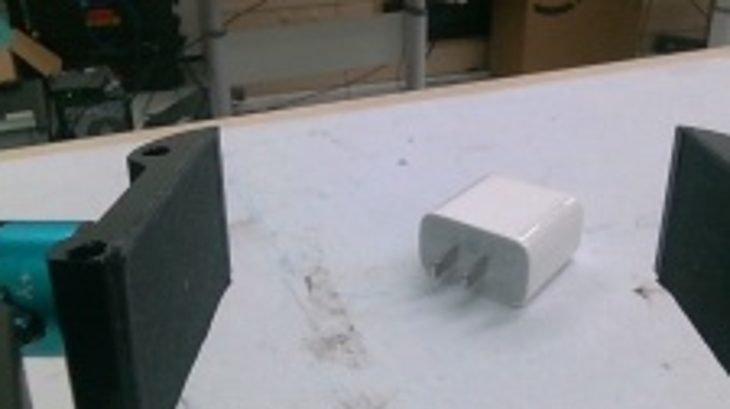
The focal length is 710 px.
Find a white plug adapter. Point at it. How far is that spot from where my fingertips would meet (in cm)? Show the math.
Where the fingertips would meet: pixel (443, 215), depth: about 11.4 cm
White plug adapter: pixel (501, 235), depth: about 25.6 cm
Forward = object depth - fingertip depth = 25.6 - 11.4 = 14.2 cm
Right of the fingertips: about 3.3 cm
Down from the fingertips: about 1.7 cm
Straight-line distance = sqrt(forward^2 + right^2 + down^2) = sqrt(14.2^2 + 3.3^2 + 1.7^2) = 14.7 cm
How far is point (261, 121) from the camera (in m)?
0.448
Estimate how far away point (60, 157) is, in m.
0.398
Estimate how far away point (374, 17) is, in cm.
207.0
